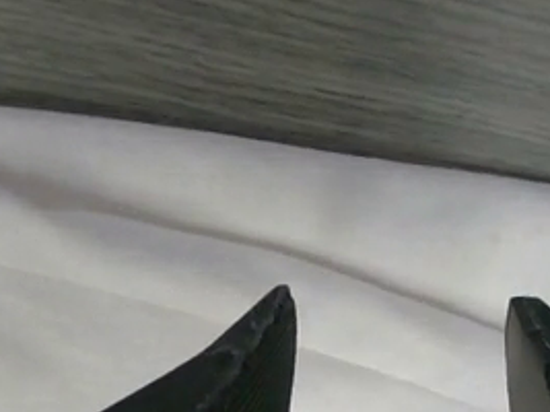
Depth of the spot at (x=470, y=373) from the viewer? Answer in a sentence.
The spot at (x=470, y=373) sits about 21.3 cm away.
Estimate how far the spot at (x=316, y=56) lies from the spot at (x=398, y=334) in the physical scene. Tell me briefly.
Around 7.4 cm.
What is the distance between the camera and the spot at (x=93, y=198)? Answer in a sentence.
The depth is 19.7 cm.
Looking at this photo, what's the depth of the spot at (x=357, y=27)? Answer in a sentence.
The depth is 18.9 cm.
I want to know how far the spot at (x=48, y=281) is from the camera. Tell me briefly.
20.1 cm from the camera.
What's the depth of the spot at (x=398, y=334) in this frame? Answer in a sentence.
I'd say 20.9 cm.
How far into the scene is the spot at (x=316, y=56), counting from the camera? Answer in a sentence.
It's roughly 19.1 cm from the lens.
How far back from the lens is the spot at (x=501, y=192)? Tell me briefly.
20.0 cm.
